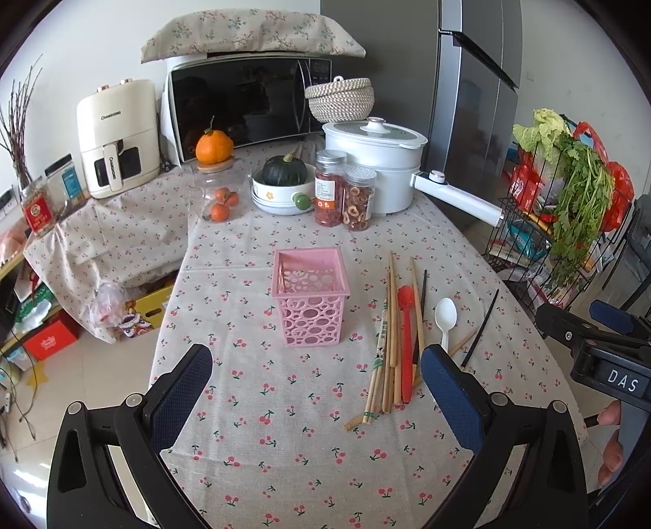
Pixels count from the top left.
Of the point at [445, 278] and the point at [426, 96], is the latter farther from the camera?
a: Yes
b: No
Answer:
a
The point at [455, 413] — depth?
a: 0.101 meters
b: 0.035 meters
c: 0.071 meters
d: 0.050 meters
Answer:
c
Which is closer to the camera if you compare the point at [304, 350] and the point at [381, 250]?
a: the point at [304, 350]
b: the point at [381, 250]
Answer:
a
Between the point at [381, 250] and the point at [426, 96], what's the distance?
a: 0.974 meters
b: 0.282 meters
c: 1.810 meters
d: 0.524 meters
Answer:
d
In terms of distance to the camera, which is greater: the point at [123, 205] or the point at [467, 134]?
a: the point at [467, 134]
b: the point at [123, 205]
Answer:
a
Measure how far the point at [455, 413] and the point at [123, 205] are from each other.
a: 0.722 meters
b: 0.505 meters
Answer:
a
